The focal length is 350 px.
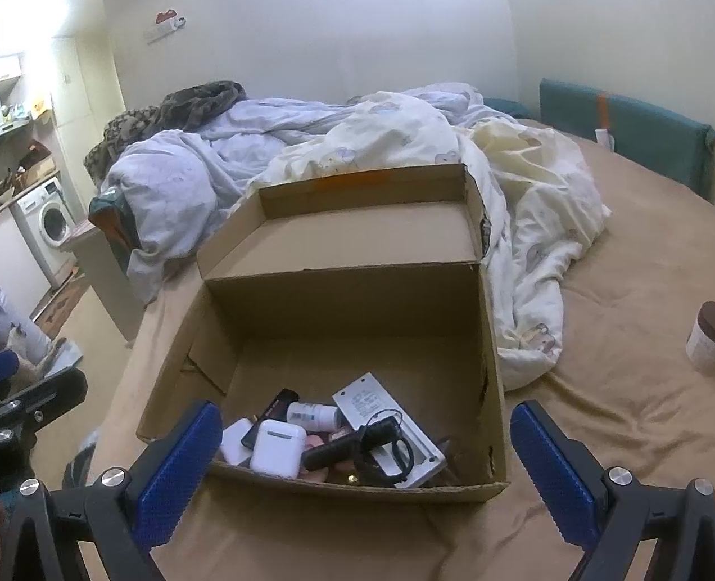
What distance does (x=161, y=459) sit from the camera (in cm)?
7.1

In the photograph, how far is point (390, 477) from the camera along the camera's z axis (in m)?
0.231

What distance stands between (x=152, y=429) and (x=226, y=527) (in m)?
0.108

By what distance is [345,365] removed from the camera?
359 millimetres

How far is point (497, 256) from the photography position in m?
0.396

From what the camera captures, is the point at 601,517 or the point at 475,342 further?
the point at 475,342

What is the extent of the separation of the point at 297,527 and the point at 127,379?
1.126 ft

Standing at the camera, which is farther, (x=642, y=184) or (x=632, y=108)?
(x=632, y=108)

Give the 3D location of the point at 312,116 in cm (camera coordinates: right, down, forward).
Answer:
(-13.0, -49.0, 88.4)

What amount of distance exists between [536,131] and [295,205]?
1.383ft

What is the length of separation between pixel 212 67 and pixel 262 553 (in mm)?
1865

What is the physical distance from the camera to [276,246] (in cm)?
38.3

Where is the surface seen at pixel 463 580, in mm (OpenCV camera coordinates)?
(75, 209, 176)

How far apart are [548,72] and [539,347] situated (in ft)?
5.207

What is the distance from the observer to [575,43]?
95.6 cm

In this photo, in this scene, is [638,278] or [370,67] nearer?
[638,278]

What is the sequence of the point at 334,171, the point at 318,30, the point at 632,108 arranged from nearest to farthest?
the point at 334,171
the point at 632,108
the point at 318,30

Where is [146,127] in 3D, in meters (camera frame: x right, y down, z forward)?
(-0.705, -0.550, 0.907)

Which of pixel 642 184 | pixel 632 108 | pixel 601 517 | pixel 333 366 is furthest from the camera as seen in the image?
pixel 632 108

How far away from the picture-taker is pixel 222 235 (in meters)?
0.391

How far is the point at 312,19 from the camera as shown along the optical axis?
4.230 ft

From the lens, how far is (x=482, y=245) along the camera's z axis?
0.917ft

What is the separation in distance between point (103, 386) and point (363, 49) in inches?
74.68
